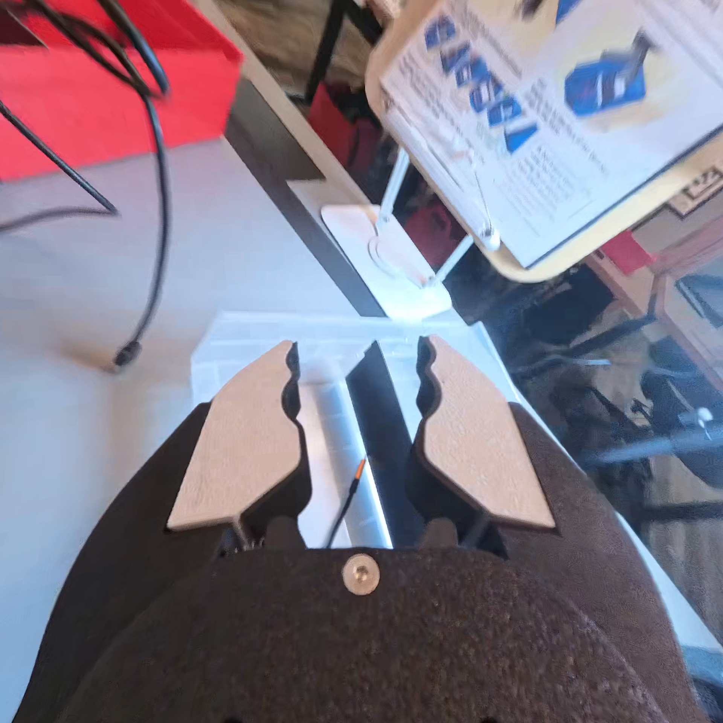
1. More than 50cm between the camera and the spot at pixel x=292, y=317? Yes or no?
no
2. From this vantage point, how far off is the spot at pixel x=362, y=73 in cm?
298.5
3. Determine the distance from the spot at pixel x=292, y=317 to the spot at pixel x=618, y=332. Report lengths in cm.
187.1
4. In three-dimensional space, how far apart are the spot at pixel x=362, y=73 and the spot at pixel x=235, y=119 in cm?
352.1
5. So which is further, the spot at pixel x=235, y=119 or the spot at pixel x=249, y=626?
spot at pixel x=235, y=119
